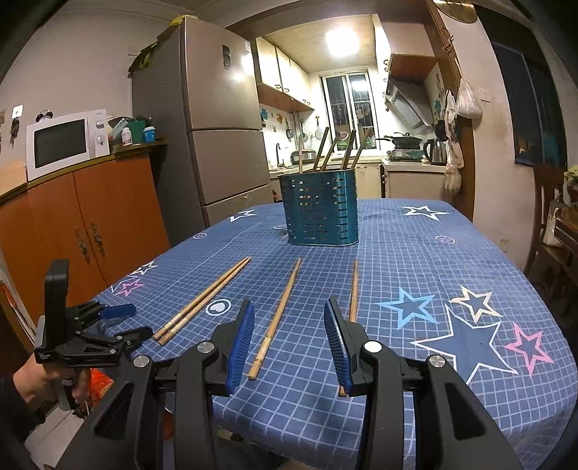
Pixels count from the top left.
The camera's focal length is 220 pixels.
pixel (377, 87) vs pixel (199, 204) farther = pixel (377, 87)
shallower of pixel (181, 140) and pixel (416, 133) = pixel (181, 140)
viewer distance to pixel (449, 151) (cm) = 107
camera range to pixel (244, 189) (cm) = 114
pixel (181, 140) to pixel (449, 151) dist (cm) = 156
